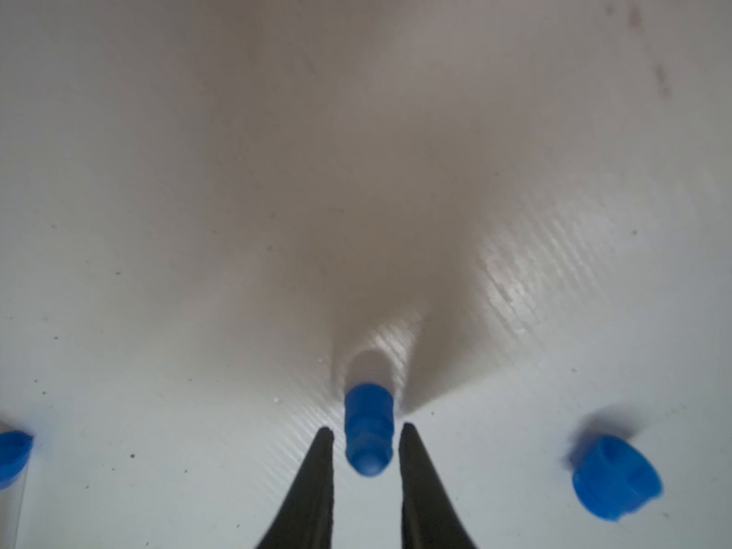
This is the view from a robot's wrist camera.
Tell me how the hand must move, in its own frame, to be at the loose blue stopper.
0.002 metres right, 0.010 metres up, 0.001 metres forward
